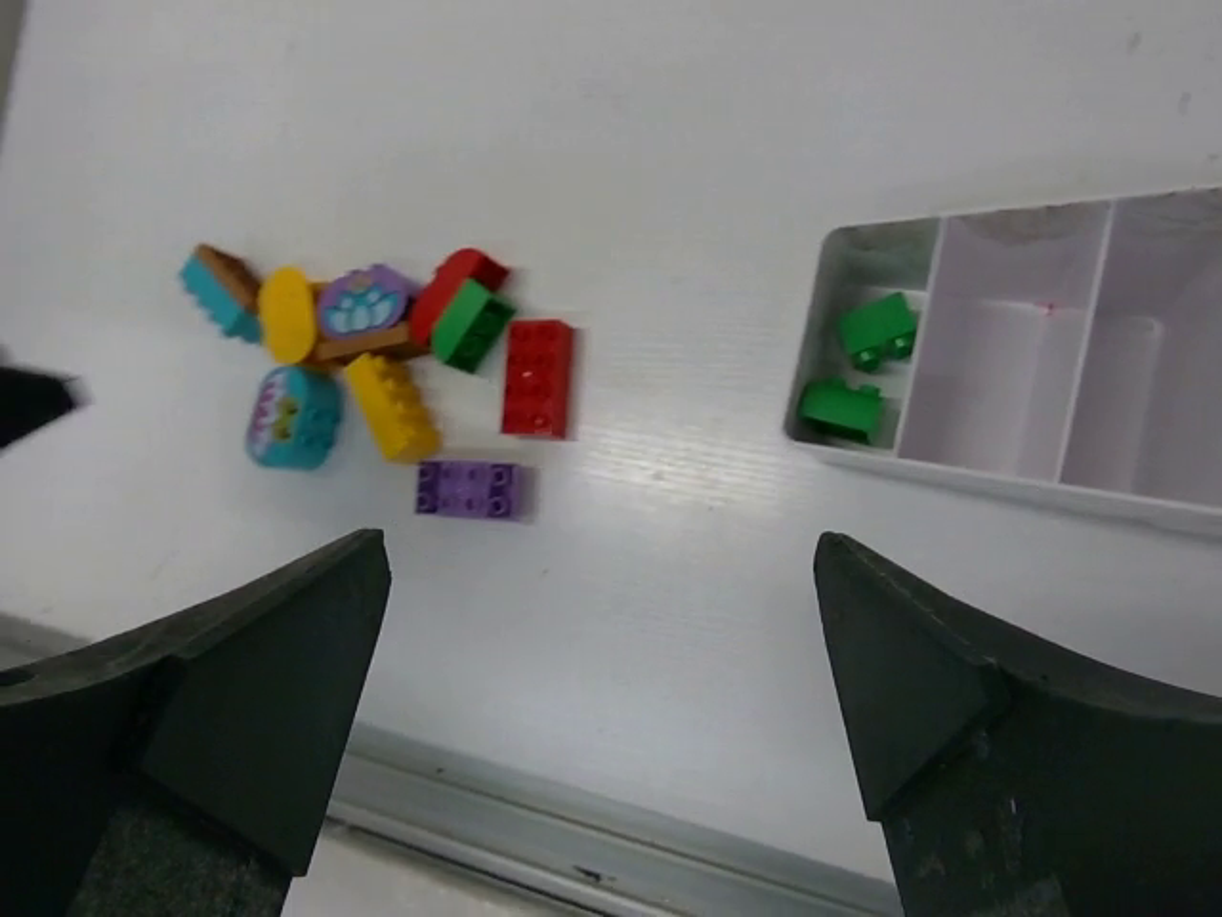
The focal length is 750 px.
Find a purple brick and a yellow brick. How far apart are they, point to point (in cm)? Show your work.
Purple brick: at (451, 488), depth ≈ 41.7 cm
Yellow brick: at (396, 415), depth ≈ 41.9 cm
Gap across the image ≈ 5.1 cm
Depth gap = 41.9 − 41.7 = 0.2 cm
Distance = √(gap across the image² + depth gap²) = √(5.1² + 0.2²) = 5.1 cm
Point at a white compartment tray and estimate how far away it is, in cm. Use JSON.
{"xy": [1117, 411], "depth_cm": 32.0}
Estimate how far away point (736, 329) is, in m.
0.39
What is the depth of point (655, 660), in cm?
38.7
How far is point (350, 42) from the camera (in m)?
0.50
